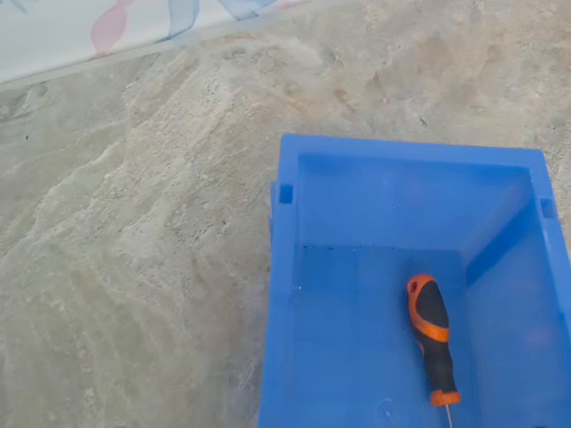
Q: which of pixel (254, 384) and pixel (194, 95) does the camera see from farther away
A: Pixel (194, 95).
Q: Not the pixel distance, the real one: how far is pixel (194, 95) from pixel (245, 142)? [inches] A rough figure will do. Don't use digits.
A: Three inches.
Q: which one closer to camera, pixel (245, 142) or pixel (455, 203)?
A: Pixel (455, 203).
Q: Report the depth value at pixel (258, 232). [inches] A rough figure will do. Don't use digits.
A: Fourteen inches.
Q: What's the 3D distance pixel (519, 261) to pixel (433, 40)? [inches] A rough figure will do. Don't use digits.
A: Eleven inches.
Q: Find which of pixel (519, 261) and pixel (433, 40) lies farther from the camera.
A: Pixel (433, 40).
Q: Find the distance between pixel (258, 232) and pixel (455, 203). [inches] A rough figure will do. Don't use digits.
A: Six inches.
